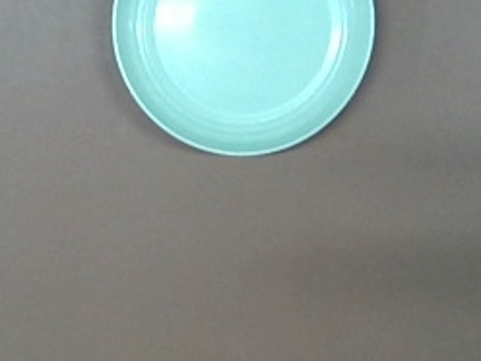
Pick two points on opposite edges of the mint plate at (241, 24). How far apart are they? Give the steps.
True size ~ 20.2 cm
Edges: (111, 23), (375, 23)
Size in the image = 375 - 111 = 264 px
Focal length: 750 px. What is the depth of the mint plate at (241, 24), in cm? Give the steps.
Distance from the camera = focal length * true size / size in the image = 750 * 20.2 / 264 = 57.4 cm
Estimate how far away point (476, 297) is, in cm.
62.2
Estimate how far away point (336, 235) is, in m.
0.62
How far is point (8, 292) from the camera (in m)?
0.64
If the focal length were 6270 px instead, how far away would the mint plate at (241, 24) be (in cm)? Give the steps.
Distance from the camera = focal length * true size / size in the image = 6270 * 20.2 / 264 = 479.8 cm
